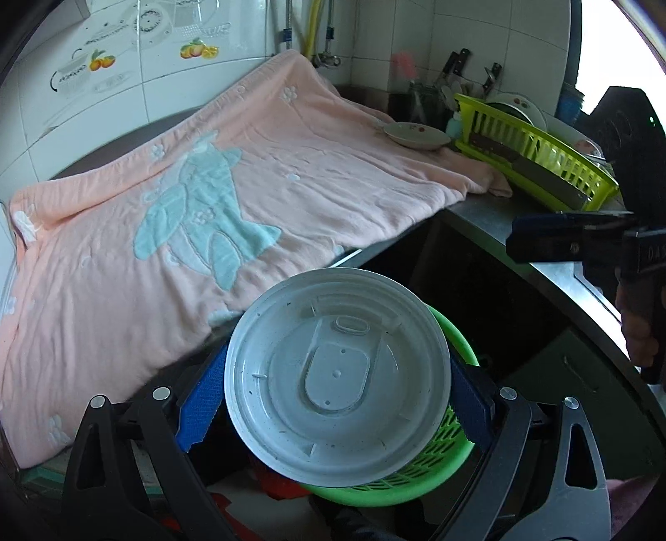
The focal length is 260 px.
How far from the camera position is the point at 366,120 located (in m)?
0.62

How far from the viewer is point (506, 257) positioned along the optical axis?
34.7 centimetres

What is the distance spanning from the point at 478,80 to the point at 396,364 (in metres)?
0.92

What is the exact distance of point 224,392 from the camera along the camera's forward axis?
0.09 m

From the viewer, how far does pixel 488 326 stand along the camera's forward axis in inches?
20.61

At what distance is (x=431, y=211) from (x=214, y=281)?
0.31m

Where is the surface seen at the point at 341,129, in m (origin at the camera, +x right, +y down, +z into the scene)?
(0.016, -0.360, 0.597)

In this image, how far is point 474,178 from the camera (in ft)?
1.50

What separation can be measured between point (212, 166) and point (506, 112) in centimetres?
63.6

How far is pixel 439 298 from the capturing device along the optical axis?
0.59m

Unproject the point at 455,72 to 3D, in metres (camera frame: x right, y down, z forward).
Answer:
(0.407, -0.667, 0.609)

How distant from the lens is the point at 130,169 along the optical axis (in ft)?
1.32

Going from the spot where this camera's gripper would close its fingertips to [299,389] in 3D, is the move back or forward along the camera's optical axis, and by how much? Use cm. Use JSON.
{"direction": "back", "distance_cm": 2.9}

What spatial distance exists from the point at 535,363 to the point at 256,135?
81.4 centimetres

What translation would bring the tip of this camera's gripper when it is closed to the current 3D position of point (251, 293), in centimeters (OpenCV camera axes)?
(-7.9, -1.1, 10.3)

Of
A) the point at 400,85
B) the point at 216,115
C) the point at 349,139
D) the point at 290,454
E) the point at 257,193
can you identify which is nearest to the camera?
the point at 290,454

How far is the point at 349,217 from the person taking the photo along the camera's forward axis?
0.33 metres

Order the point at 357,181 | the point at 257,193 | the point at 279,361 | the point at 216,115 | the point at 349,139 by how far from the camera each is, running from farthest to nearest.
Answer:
the point at 349,139, the point at 216,115, the point at 357,181, the point at 257,193, the point at 279,361

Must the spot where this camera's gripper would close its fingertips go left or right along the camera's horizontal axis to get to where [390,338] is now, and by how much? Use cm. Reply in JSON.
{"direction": "right", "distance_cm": 2.5}

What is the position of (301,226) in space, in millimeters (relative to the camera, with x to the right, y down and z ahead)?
(-43, -55, 326)

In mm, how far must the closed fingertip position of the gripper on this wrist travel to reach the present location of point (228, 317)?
129

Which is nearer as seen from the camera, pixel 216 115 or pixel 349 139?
pixel 216 115

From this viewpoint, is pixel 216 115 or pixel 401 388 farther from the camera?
pixel 216 115

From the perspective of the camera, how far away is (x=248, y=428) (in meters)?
0.08

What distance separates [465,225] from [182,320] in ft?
1.38

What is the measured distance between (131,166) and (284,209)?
0.41 m

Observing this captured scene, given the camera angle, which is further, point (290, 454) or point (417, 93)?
point (417, 93)
